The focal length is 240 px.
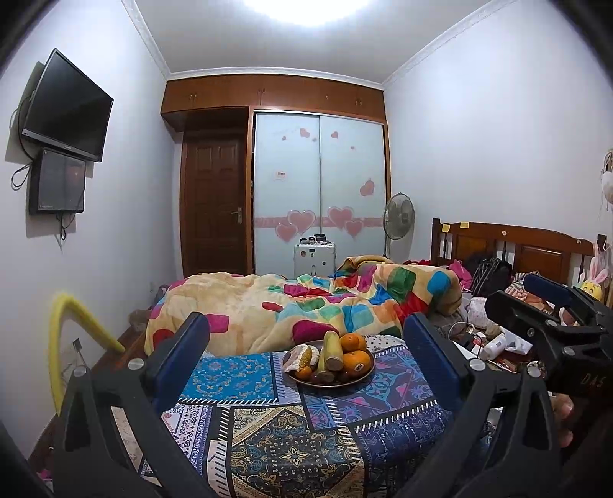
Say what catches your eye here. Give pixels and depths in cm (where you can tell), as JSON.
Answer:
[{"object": "patterned blue cloth", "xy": [268, 429], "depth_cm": 27.5}, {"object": "yellow foam tube", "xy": [55, 344]}, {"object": "yellow-green cylinder-shaped fruit", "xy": [332, 351], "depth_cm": 40.4}, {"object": "dark round plate", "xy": [297, 379], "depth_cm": 38.3}, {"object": "colourful quilt", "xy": [307, 303]}, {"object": "wooden headboard", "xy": [517, 249]}]

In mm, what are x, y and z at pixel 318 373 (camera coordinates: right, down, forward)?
(21, 233, 390)

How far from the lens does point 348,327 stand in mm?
780

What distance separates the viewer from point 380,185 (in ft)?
7.999

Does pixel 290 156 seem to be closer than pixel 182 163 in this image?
Yes

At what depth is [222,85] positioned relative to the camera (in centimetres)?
194.6

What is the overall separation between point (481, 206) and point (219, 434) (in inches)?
69.28

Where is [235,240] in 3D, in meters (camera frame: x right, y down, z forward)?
(-0.860, -0.077, 2.751)

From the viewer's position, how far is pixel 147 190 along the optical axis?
1.817 m

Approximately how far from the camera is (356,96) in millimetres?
2255

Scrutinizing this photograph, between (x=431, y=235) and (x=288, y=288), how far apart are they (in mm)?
1357

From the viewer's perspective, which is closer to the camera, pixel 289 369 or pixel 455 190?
pixel 289 369

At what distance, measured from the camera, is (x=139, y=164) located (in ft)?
5.246

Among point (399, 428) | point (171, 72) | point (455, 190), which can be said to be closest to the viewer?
point (399, 428)

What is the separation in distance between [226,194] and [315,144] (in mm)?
1217

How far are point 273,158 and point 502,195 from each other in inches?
79.26

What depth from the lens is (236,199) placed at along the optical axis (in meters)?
2.708

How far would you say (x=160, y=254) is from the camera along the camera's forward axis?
85.77 inches
